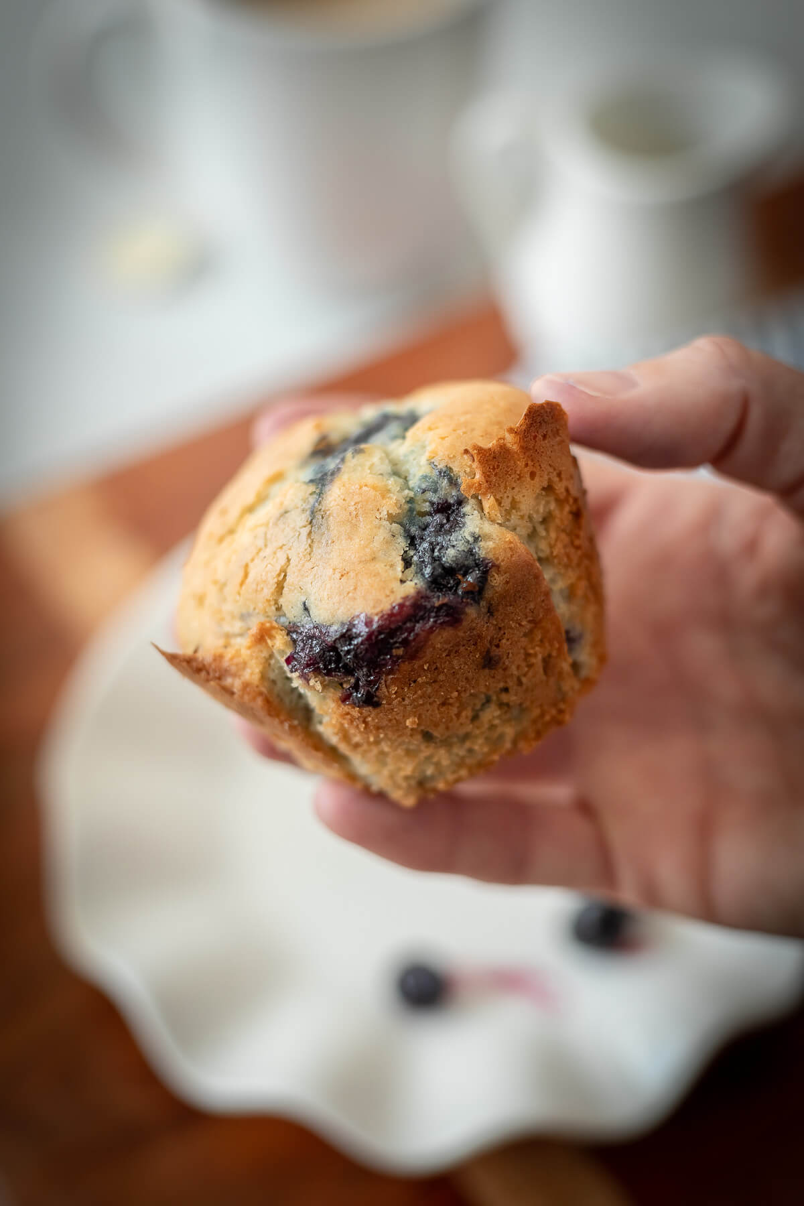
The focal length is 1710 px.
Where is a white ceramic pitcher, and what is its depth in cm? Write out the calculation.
Location: (621, 200)
Endpoints: (498, 292), (782, 80)
Span in pixels = sqrt((782 - 498)^2 + (292 - 80)^2) = 354 px
Physical span: about 9.5 cm
Distance = focal length * physical span / span in pixels = 1710 * 9.5 / 354 = 45.9 cm
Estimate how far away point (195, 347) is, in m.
0.541
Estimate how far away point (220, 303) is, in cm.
55.0
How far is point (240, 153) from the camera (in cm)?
47.7
